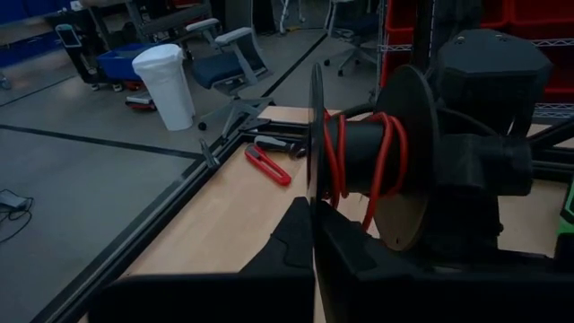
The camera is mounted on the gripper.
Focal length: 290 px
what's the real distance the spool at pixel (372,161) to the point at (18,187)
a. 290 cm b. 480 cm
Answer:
a
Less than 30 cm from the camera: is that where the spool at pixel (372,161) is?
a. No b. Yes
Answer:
b
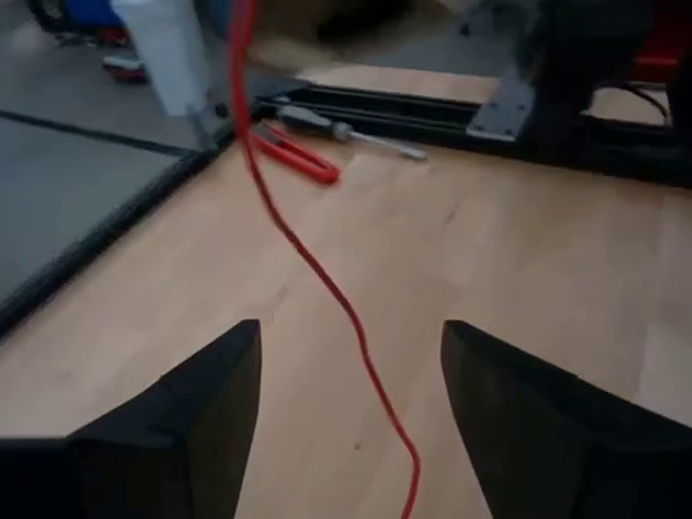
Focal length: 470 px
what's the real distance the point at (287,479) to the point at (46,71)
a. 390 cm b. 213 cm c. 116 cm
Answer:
a
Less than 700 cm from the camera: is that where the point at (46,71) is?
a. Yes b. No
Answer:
a
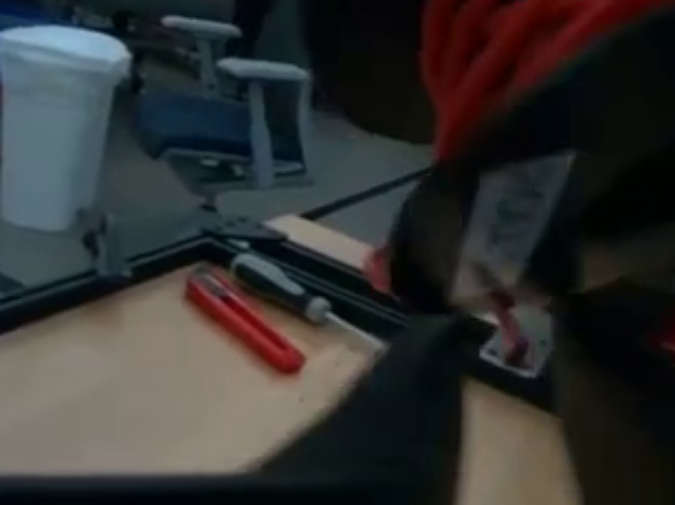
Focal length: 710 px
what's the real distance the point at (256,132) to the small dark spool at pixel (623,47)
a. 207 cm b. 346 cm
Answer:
a
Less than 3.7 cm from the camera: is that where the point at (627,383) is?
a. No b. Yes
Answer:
a
